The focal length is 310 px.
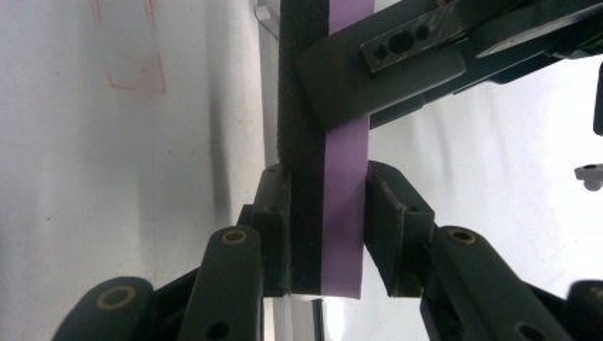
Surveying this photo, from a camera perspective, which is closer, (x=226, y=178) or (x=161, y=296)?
(x=161, y=296)

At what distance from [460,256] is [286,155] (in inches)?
2.08

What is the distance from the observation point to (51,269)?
85mm

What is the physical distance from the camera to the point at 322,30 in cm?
8.5

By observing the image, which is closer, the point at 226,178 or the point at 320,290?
the point at 320,290

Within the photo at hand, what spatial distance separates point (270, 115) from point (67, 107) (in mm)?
121

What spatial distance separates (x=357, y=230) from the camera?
0.090 metres

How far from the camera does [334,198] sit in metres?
0.090

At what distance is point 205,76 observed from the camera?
0.149 m

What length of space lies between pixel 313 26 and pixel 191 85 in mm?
76

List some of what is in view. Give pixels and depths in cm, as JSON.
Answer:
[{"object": "eraser", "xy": [346, 176], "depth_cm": 9.0}]

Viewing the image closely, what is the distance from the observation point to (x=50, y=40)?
0.295 ft

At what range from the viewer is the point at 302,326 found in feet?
0.635

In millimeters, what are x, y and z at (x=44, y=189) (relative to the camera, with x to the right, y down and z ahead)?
(-71, 5, 85)

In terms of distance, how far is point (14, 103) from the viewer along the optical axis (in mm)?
81

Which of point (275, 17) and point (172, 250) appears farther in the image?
point (275, 17)

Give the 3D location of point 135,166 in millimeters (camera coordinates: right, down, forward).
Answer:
(-59, -1, 111)
